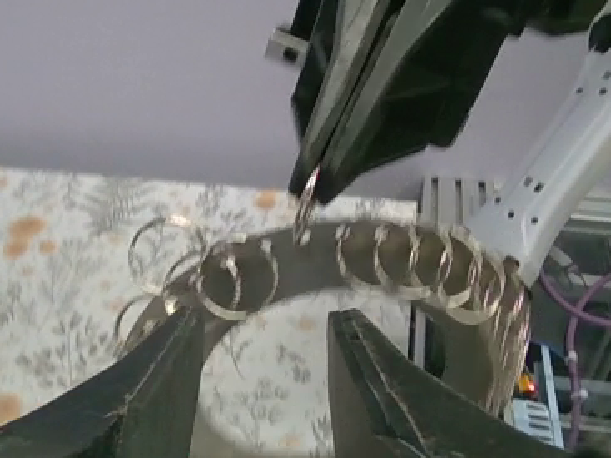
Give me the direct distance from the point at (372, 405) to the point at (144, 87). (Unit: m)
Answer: 0.809 m
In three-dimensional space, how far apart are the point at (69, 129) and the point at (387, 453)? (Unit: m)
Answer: 0.909 m
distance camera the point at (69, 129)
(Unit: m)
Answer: 0.901 m
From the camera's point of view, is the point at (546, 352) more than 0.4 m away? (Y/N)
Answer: Y
